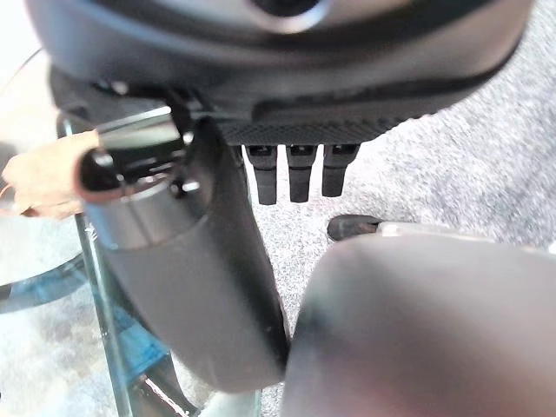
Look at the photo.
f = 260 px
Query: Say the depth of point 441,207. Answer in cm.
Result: 54.3
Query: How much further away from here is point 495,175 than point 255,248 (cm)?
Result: 43.6
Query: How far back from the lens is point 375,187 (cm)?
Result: 58.2
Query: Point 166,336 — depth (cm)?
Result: 7.5
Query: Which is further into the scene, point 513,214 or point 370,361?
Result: point 513,214
